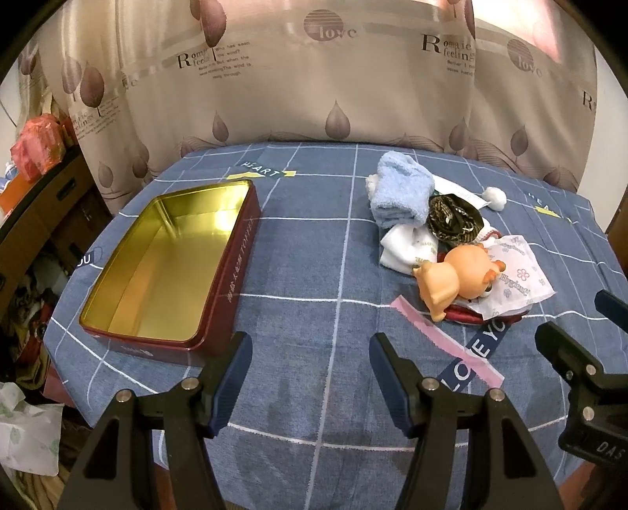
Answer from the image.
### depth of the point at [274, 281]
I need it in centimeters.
approximately 24.5 cm

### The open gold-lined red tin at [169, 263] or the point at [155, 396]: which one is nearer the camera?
the point at [155, 396]

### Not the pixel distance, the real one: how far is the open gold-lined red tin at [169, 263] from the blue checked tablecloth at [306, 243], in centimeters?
approximately 18.1 cm

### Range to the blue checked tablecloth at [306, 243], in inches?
approximately 10.9 in

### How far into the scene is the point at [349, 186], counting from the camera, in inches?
approximately 14.1 in

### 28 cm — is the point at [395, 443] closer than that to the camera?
yep

